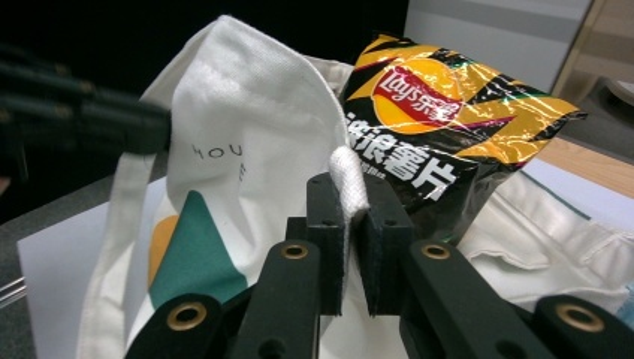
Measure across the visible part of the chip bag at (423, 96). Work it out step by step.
Physical size ≈ 13.4 cm
Edges: (371, 44), (505, 179)
Size in the image = √((505 − 371)² + (179 − 44)²) = 190 px
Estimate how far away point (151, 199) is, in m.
0.361
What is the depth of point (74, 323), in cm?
26.5
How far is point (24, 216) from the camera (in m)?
1.208
